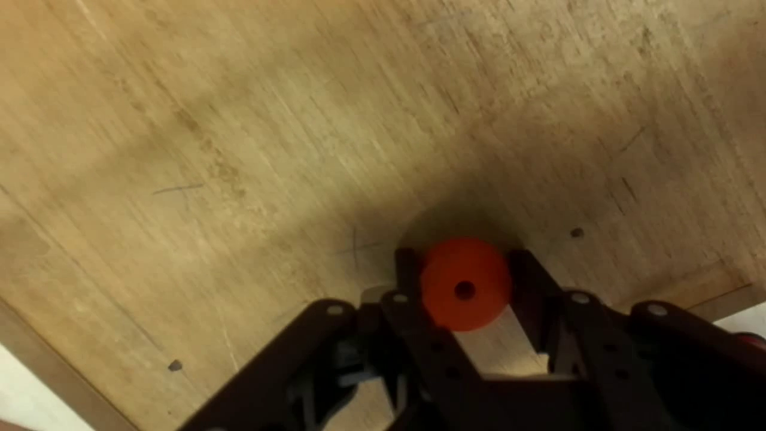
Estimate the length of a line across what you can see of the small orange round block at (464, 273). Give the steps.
Physical size ≈ 3.4 cm
Endpoints: (461, 237), (471, 330)
Size in the image = sqrt((471 - 461)^2 + (330 - 237)^2) = 94 px
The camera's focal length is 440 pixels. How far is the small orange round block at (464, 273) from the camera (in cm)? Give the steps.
Depth = focal length * physical size / size in the image = 440 * 3.4 / 94 = 15.9 cm
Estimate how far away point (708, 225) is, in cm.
16.5
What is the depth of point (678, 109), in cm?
15.3
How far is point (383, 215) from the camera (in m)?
0.164
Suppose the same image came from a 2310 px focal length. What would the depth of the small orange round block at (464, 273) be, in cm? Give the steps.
Depth = focal length * physical size / size in the image = 2310 * 3.4 / 94 = 83.6 cm
